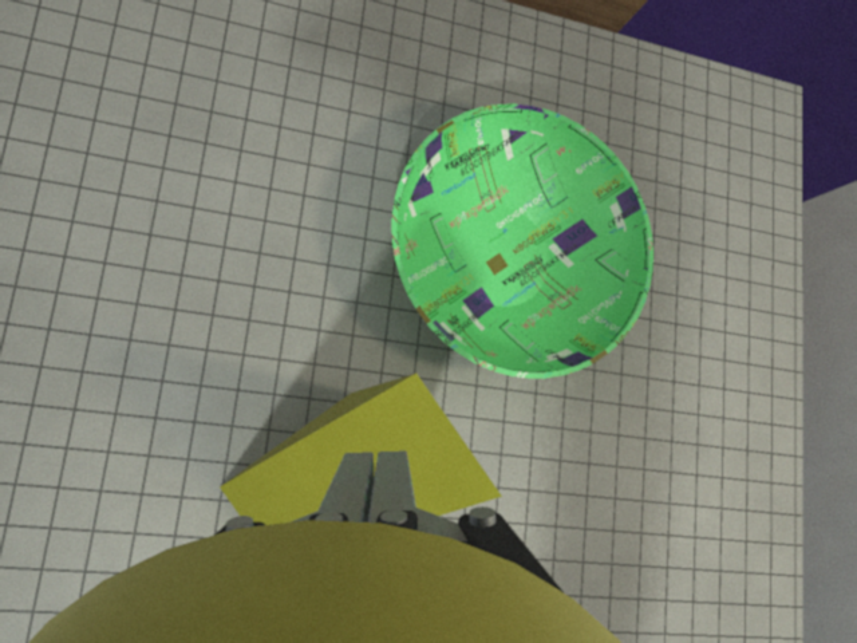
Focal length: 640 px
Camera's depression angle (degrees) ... 72
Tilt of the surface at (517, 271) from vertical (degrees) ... 90
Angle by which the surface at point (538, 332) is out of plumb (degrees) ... 51
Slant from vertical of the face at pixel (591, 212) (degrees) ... 48
